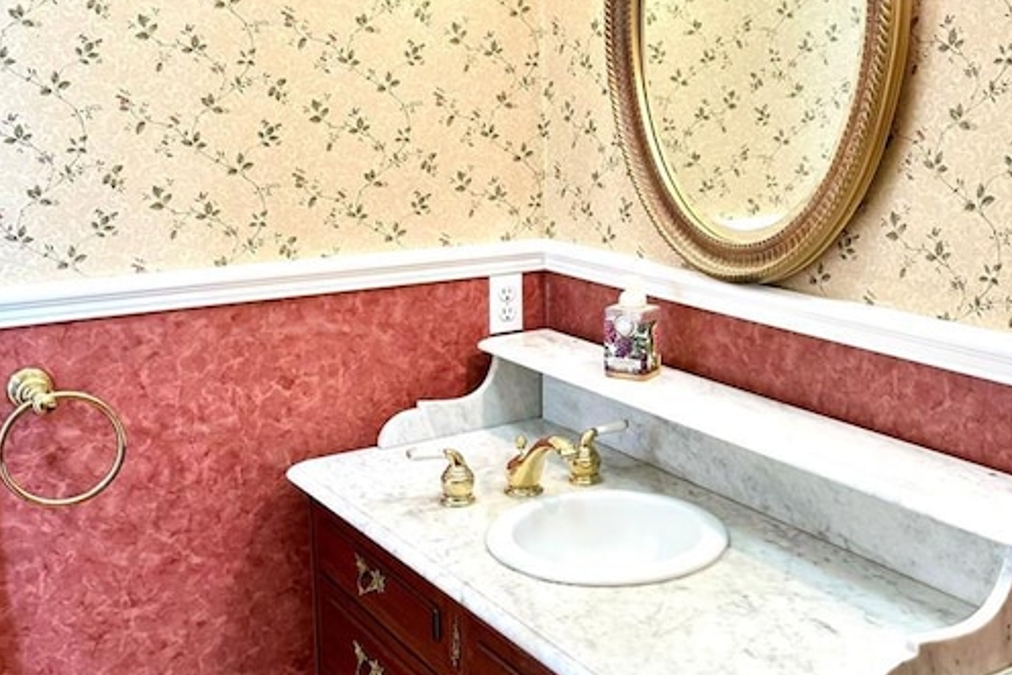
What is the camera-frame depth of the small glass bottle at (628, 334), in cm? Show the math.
Edge pixels: (629, 289), (632, 379)
Real size parallel to the image plane ≈ 14.6 cm
Size in pixels = √((632 − 629)² + (379 − 289)²) = 90 px
Focal length ≈ 1200 px
Distance = focal length × real size / size in pixels = 1200 × 14.6 / 90 = 194.7 cm
